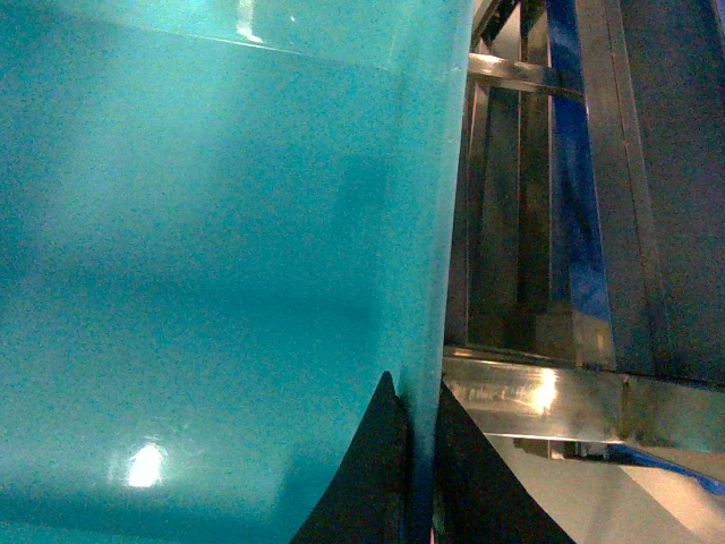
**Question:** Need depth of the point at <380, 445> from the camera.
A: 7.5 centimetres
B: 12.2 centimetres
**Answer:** A

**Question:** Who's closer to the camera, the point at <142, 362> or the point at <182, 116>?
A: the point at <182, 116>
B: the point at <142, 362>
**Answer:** B

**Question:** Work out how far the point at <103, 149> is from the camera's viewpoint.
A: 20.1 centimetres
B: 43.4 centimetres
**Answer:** A

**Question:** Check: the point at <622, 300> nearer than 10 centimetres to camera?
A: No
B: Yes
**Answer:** A

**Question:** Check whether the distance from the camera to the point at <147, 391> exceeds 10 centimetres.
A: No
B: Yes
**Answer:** B

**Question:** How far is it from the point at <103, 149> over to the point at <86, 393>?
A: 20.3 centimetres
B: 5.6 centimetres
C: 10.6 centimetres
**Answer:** C

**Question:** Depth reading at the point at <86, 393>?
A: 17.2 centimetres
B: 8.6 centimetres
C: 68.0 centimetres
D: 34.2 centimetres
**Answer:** A

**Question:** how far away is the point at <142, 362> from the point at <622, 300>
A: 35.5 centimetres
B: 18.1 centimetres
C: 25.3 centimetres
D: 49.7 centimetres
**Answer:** C

